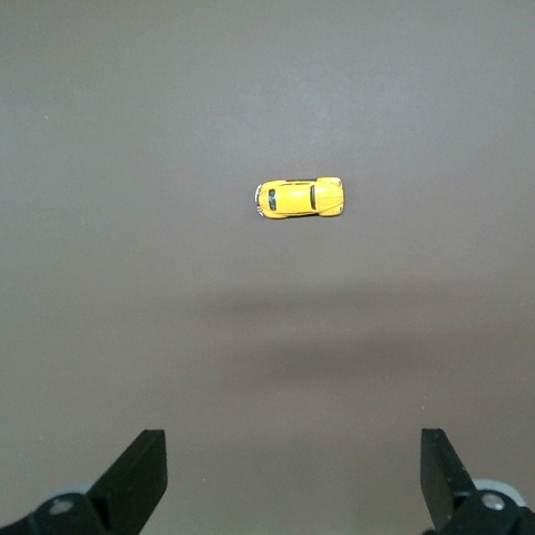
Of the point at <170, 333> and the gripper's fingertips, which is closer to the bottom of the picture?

the gripper's fingertips

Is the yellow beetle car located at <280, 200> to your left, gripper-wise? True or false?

true

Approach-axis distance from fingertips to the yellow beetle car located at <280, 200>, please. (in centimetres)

37.2 centimeters

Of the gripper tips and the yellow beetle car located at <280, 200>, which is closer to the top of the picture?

the yellow beetle car located at <280, 200>

